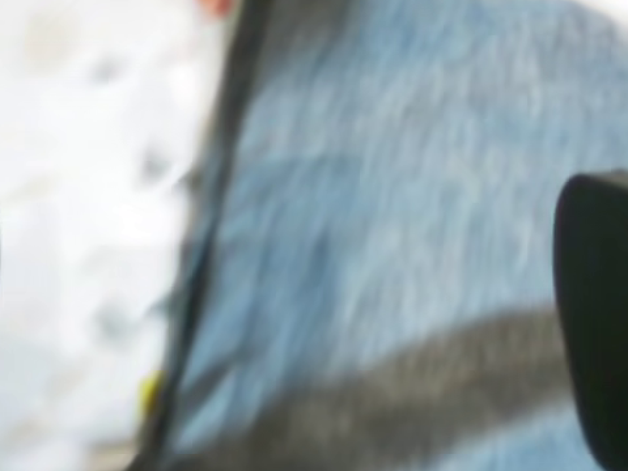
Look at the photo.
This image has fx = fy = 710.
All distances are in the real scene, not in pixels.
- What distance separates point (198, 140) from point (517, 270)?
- Somewhere around 9.2cm.
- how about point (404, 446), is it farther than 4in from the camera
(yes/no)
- yes
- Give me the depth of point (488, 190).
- That's 18.5cm.
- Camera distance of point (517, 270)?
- Roughly 19.2cm from the viewpoint.
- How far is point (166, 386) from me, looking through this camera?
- Approximately 16.8cm.
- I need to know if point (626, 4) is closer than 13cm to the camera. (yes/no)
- no
